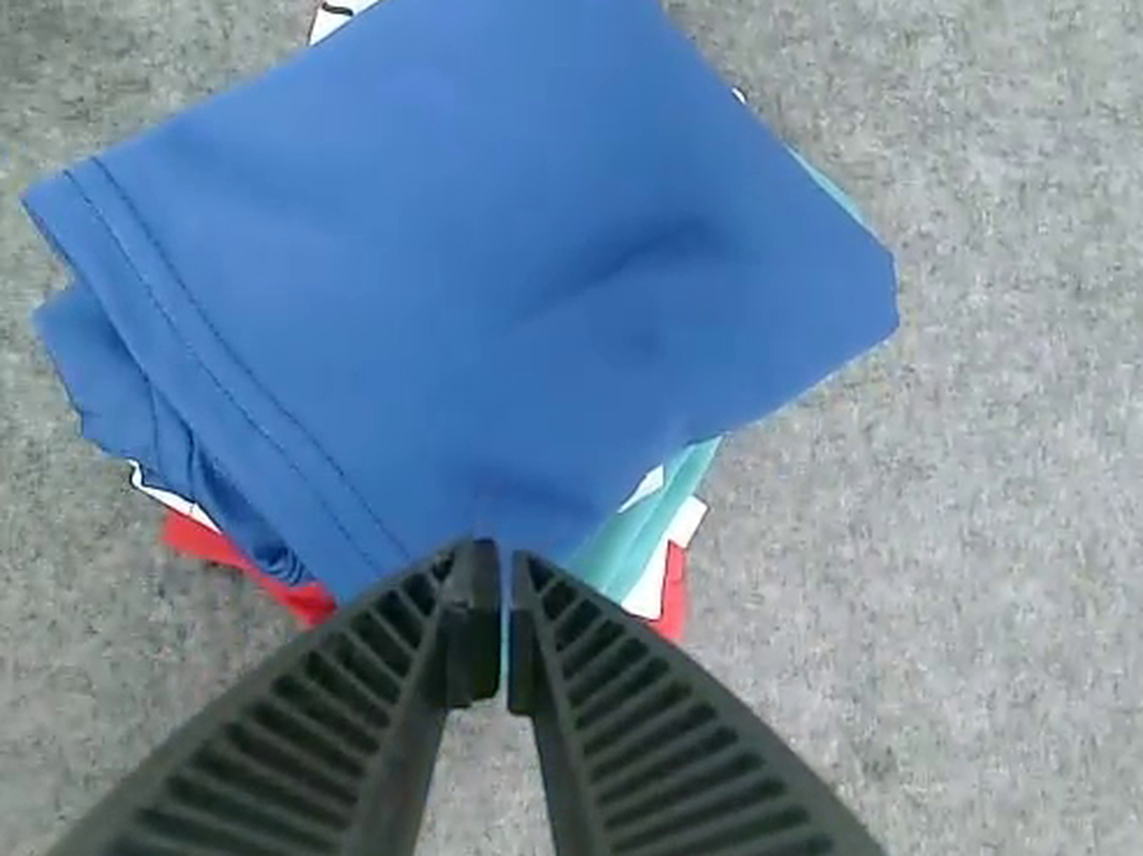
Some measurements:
Prompt: Tell me if the blue shirt would slide into a 10in opening without touching the sides.
Response: Yep

